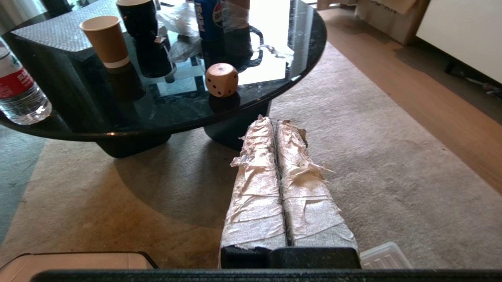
Looking at the picture, what's the actual width of the matt wooden beige die @ column 222, row 75?
roughly 6.3 cm

What depth would a depth sensor at the camera report for the rug @ column 143, row 202?
roughly 85.6 cm

If I'm looking through this camera, how far away is the matt wooden beige die @ column 222, row 75?
roughly 47.0 cm

